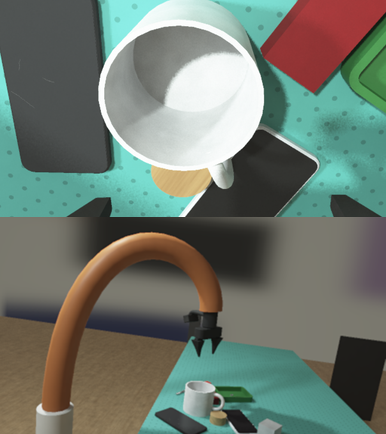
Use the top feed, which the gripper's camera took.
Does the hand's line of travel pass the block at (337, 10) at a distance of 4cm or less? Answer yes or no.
no
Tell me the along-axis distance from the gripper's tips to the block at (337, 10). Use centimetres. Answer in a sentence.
The fingertips would draw even with the block at (337, 10) after a forward move of 14.6cm.
